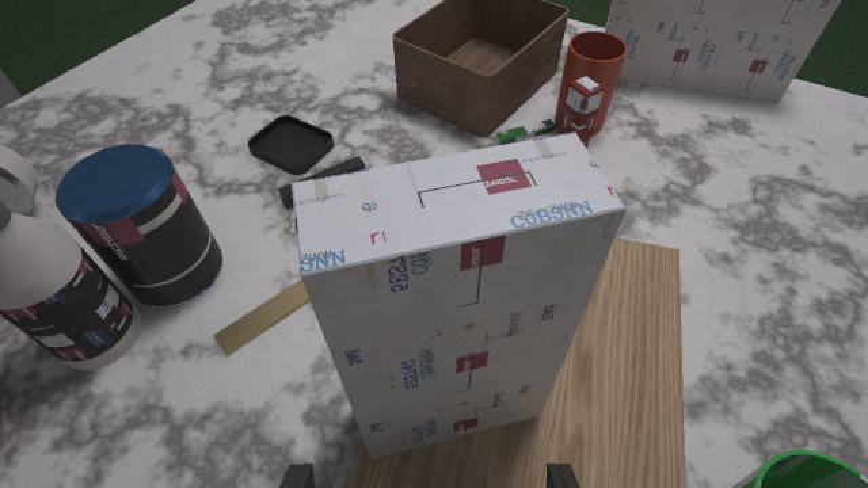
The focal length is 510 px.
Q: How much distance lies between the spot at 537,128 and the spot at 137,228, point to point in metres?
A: 0.37
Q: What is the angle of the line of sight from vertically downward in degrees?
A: 39
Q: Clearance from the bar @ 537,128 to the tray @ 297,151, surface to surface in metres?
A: 0.17
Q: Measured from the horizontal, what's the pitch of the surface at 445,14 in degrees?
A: 90
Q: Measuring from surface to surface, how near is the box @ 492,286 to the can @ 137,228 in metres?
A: 0.16
